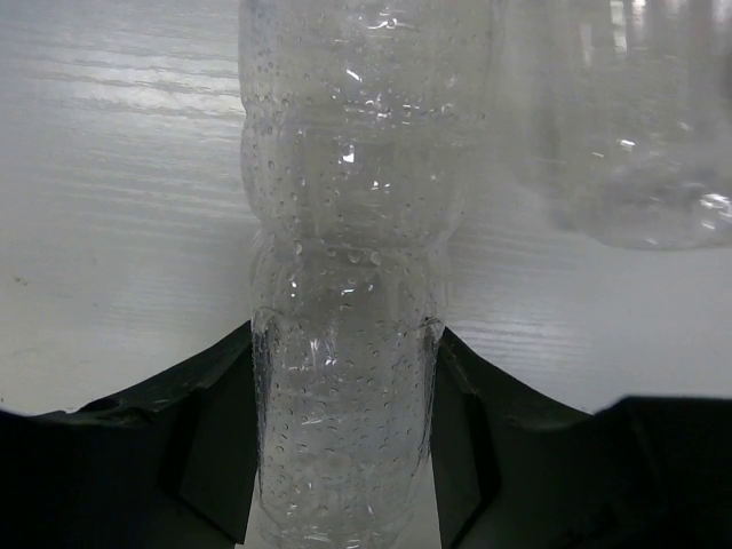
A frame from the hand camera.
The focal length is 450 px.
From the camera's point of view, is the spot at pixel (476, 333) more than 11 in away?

nope

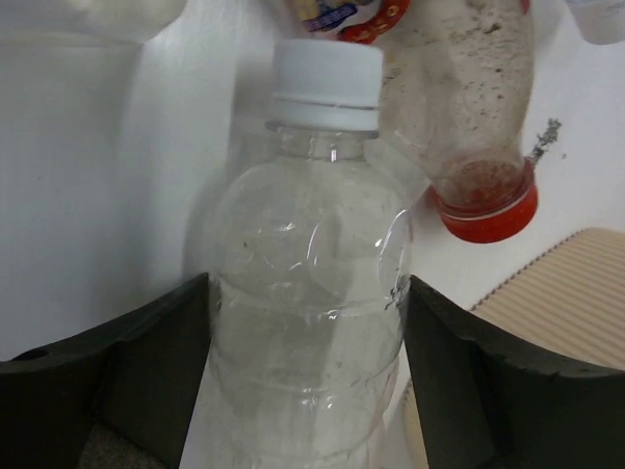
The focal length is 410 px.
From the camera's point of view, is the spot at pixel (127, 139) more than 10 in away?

nope

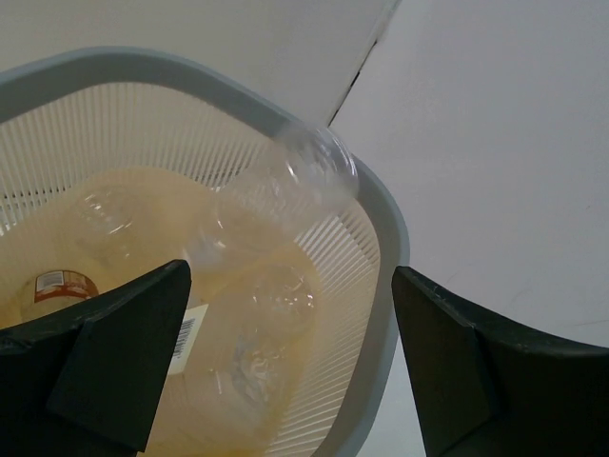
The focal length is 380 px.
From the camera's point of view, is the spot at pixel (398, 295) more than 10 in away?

nope

